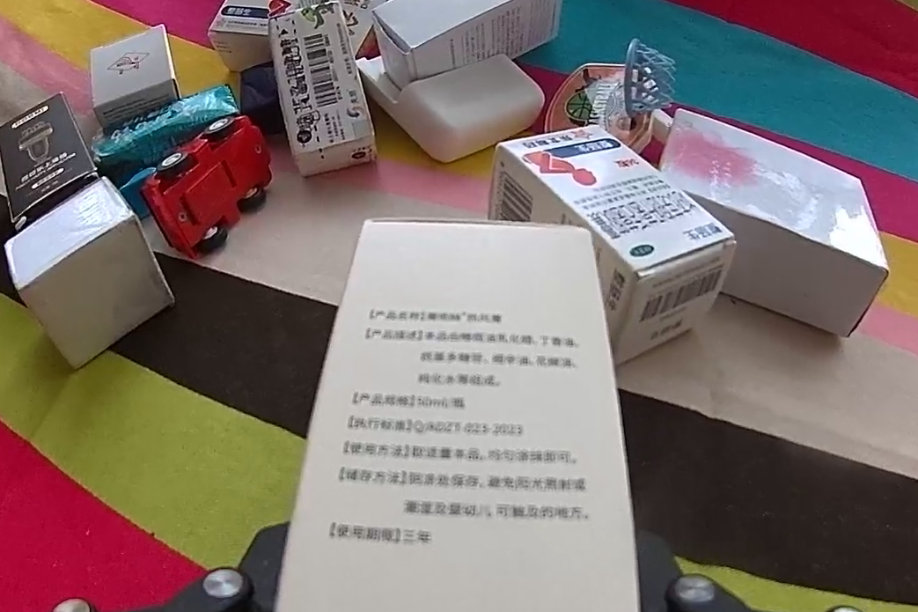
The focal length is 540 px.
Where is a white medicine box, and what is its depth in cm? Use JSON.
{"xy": [457, 583], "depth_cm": 6.8}
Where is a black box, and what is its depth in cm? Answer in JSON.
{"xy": [47, 161], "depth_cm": 15.0}
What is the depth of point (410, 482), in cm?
7.7
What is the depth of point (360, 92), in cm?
18.2
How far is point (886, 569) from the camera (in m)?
0.105
